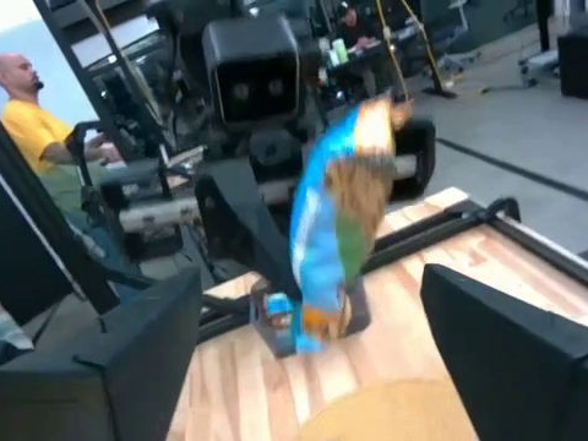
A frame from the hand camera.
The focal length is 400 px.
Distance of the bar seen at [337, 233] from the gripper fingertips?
around 29 millimeters

